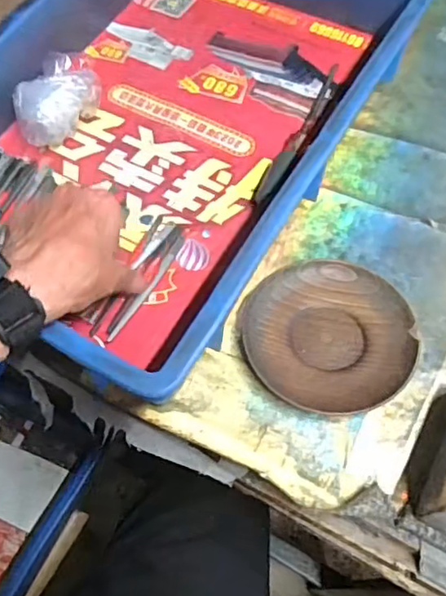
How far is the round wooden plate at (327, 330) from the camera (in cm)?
40.4
